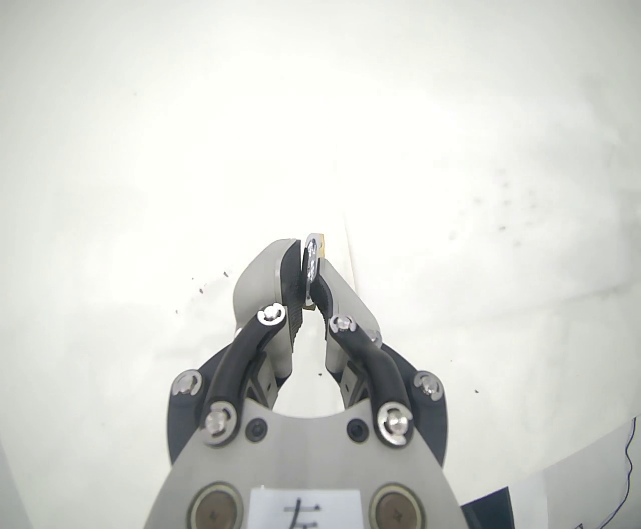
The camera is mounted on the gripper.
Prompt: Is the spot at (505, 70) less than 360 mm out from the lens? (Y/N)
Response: Y.

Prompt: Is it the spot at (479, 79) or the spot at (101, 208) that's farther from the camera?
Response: The spot at (479, 79).

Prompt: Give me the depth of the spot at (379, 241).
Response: 205 mm.

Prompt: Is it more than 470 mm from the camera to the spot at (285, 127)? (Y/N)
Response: N.

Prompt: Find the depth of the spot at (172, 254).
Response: 190 mm.

